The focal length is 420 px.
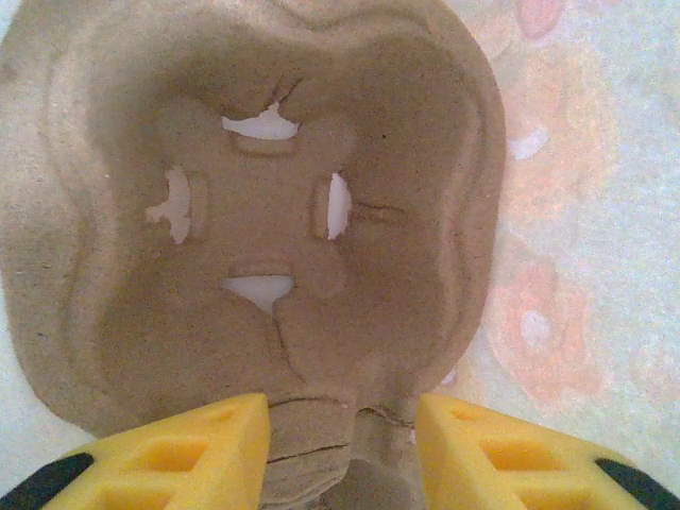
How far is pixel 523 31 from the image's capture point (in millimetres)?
135

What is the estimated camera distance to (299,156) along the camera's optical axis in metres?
0.12

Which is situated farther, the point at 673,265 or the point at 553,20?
the point at 673,265

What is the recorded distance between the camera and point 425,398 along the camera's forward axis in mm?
86

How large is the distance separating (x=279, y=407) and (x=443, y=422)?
0.145ft

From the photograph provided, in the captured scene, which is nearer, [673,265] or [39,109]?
[39,109]

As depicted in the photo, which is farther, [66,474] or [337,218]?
[337,218]

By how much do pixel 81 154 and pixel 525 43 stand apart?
0.445 feet

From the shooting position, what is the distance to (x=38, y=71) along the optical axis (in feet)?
0.22

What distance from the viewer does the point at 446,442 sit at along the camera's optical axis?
0.07 meters

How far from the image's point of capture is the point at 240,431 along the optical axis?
0.236 feet

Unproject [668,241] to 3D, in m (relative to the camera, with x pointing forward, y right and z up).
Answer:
(0.170, 0.137, 0.006)

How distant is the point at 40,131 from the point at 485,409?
0.09m

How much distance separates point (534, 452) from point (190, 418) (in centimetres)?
6.0

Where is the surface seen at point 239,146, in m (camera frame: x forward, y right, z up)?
(0.115, -0.026, 0.030)

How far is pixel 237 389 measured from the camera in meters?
0.10

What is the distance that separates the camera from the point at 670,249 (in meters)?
0.17

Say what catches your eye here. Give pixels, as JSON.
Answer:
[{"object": "pulp carrier", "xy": [287, 266]}]
